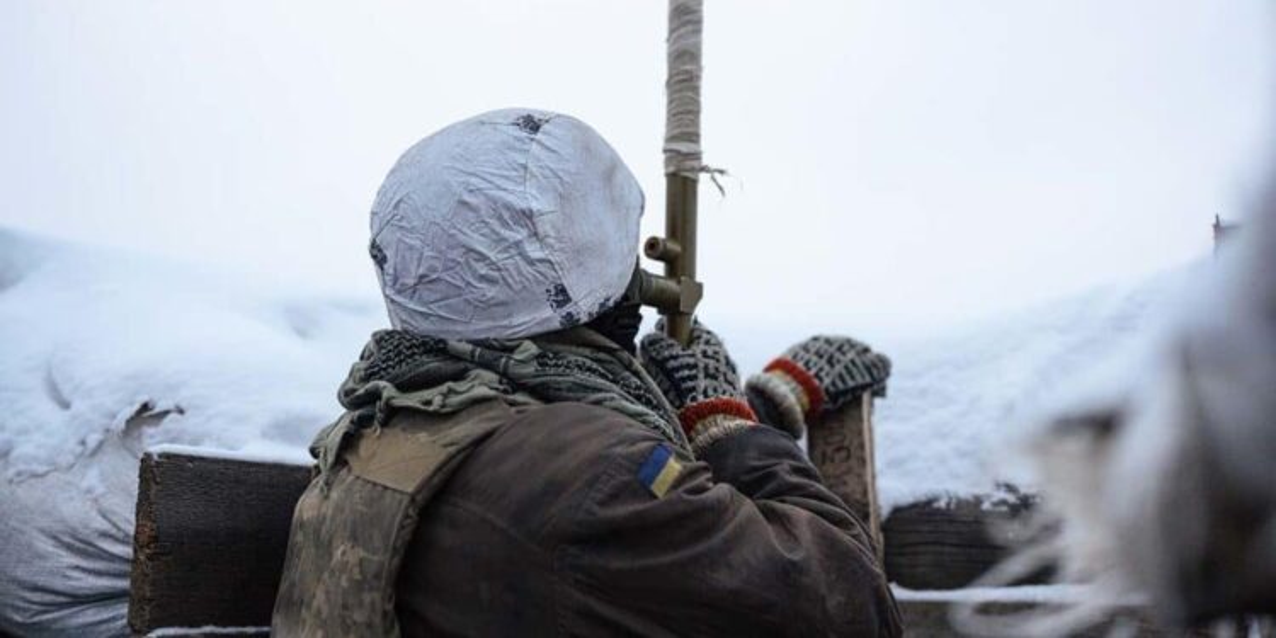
The wooden plank at x=849, y=461 — how wide is it in reality? Answer: About 0.07 m across.
The white camouflage hood — how wide is it in reality? Answer: About 0.28 m across.
how far away is the wooden plank at x=849, y=461 from the camera in this shot Answer: Around 2.57 m.
